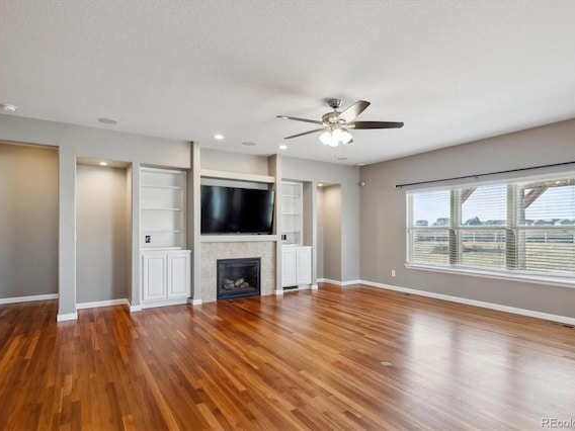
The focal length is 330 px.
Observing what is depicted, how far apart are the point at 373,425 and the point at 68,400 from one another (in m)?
2.25

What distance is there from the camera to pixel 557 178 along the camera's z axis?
4.75 meters

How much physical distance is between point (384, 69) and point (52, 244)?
5991 millimetres

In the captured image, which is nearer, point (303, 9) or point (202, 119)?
point (303, 9)

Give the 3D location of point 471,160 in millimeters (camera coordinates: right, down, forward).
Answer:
(3168, -952, 5720)

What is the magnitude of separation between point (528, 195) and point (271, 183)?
433 cm

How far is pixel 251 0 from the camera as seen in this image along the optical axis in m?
2.13

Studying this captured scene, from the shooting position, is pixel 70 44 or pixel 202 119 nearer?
pixel 70 44

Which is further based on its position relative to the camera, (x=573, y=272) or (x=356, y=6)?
(x=573, y=272)

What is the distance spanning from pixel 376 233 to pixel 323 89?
4.64 m

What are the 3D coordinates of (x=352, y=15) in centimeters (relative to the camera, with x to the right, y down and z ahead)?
(45, -140, 230)

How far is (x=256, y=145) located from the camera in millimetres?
5836

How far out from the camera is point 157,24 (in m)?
2.38

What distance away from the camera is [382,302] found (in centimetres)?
586

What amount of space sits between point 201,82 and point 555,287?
17.7 feet

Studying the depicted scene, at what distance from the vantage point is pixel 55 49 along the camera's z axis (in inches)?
105

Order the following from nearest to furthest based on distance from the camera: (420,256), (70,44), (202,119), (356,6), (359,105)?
(356,6) → (70,44) → (359,105) → (202,119) → (420,256)

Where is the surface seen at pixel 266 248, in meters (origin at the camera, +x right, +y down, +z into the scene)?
(-0.41, 0.65, 6.47)

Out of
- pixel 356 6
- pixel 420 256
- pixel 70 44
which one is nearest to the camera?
pixel 356 6

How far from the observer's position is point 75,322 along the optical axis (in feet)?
14.7

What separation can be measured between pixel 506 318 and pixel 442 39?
4133 mm

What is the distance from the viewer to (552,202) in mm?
4832

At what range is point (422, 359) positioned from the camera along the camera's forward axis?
3.29 m
